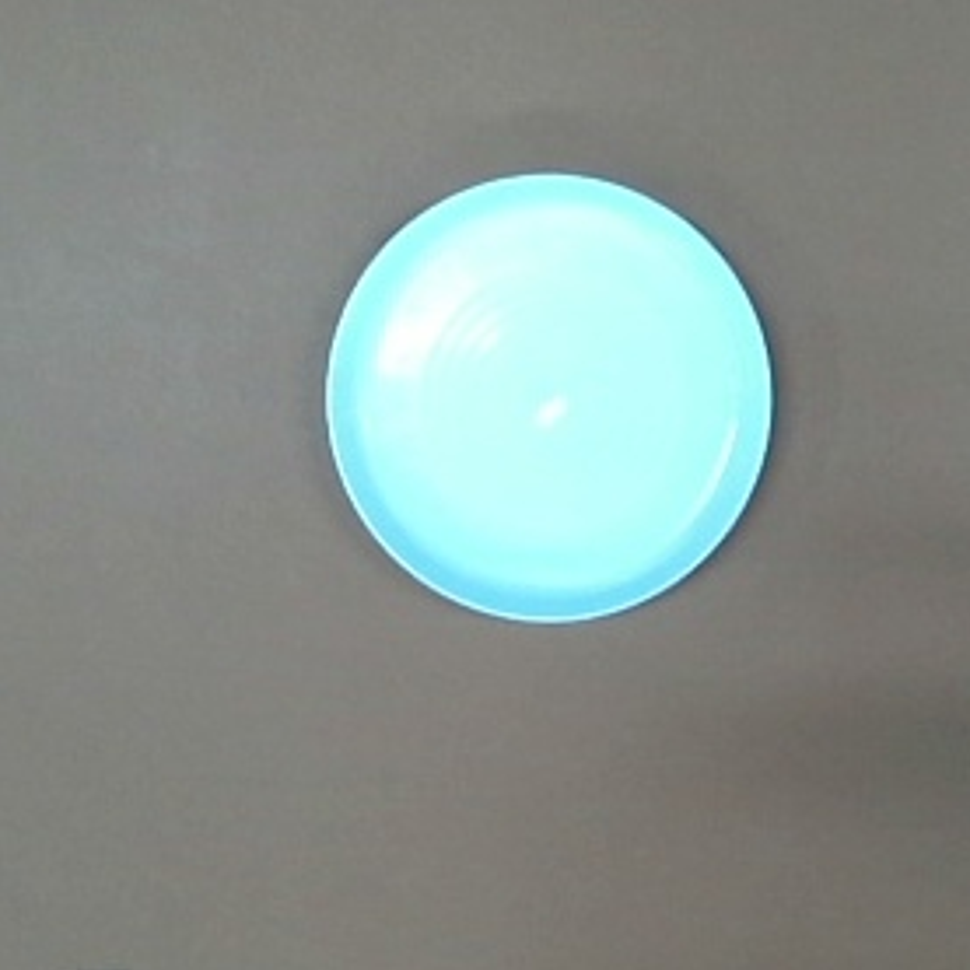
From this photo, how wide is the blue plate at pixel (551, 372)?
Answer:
About 7.4 in.
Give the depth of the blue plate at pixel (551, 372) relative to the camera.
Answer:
About 22.8 in.
